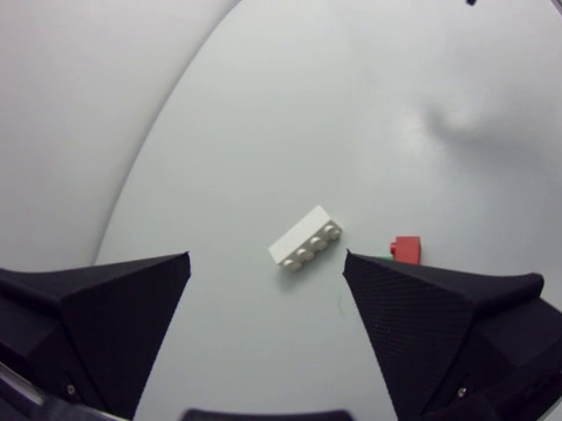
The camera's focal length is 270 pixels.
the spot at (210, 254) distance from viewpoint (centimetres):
32.7
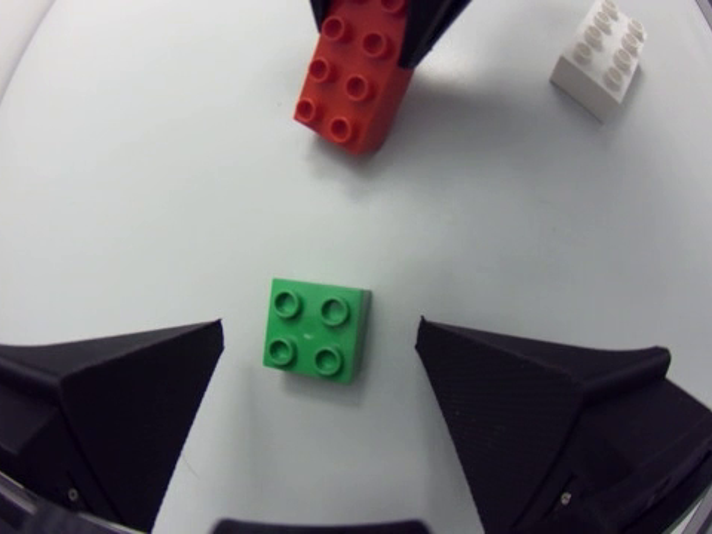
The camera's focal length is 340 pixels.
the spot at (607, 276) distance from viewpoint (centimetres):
10.6
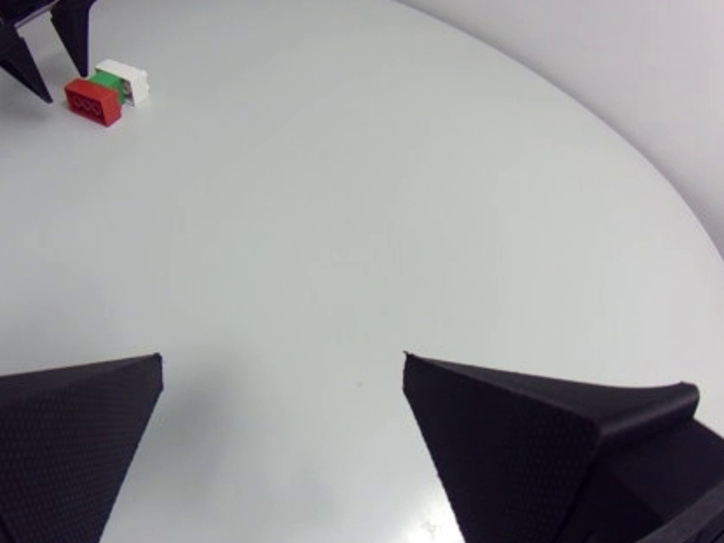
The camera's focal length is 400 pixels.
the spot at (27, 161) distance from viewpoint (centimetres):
25.2
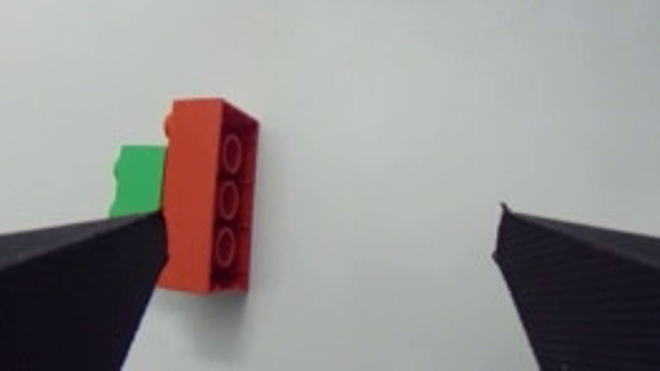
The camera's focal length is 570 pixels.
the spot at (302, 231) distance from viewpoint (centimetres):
20.0
